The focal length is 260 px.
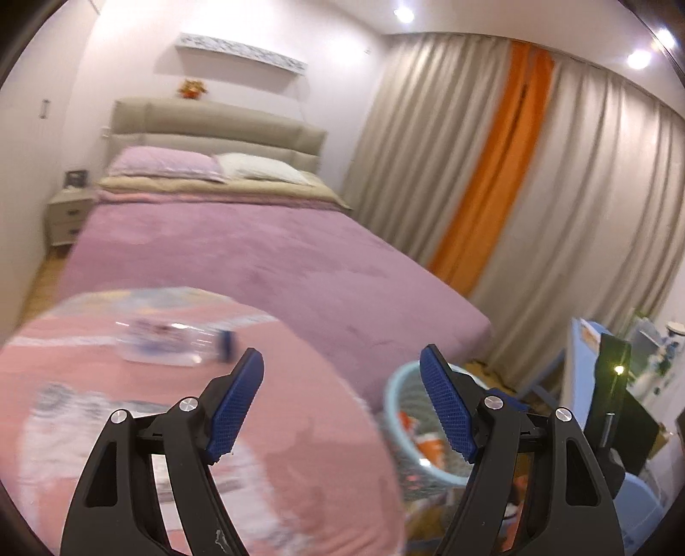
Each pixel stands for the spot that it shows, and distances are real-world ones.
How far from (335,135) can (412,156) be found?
2.834ft

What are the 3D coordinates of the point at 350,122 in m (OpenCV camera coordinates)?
(0.077, -1.677, 2.367)

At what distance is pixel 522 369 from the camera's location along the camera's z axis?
1.482 meters

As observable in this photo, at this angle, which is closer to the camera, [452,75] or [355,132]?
[452,75]

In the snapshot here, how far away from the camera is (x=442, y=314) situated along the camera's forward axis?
1060 millimetres

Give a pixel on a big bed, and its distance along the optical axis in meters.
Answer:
(265, 261), 0.955 meters

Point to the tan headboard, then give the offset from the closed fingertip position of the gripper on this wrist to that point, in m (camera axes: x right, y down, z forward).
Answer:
(214, 128), offset (-0.967, -1.203, 1.421)

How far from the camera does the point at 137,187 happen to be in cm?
101.0

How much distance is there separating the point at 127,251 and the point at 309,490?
0.937m

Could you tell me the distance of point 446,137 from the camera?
1735 mm

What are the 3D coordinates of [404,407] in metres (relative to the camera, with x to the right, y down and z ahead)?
(0.133, 0.267, 0.515)

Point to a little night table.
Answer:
(68,216)

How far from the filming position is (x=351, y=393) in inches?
13.18

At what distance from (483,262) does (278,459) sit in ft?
6.061

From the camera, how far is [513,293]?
1521 millimetres

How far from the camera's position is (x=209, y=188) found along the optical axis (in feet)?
4.257

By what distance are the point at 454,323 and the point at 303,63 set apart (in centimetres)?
231.4

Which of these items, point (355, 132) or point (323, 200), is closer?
point (323, 200)

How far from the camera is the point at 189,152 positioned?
1315 mm

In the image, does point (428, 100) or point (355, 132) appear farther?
point (355, 132)

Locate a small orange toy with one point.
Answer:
[192, 88]
